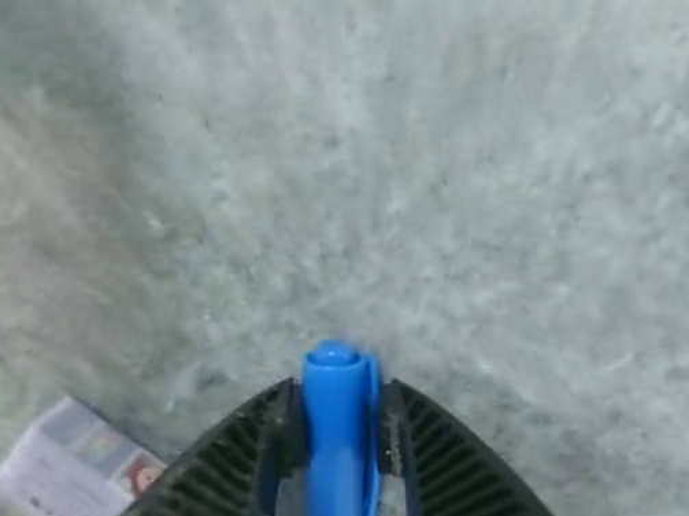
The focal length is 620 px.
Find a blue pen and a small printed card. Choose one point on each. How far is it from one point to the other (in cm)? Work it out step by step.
Blue pen: at (340, 444), depth ≈ 11.5 cm
Small printed card: at (76, 467), depth ≈ 11.5 cm
Offset across the image ≈ 4.9 cm
Depth offset = 11.5 - 11.5 = 0.0 cm
Total distance = √(offset across the image² + depth offset²) = √(4.9² + 0.0²) = 4.9 cm
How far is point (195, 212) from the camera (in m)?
0.114
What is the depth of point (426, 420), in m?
0.111
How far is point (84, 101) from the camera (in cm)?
11.0
